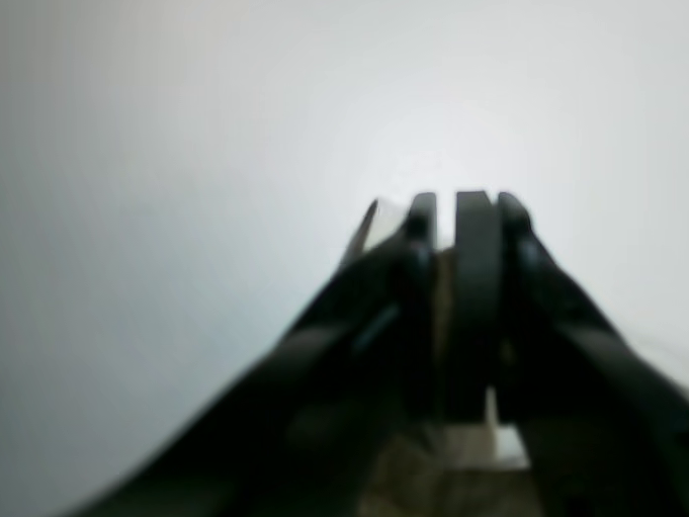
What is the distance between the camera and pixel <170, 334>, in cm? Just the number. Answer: 19.7
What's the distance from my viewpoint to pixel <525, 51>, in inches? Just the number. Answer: 9.8
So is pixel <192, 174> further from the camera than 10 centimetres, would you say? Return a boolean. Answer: true
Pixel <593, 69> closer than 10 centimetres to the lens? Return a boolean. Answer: false
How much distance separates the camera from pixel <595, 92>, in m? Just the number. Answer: 0.244
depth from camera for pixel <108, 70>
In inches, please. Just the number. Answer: 9.0
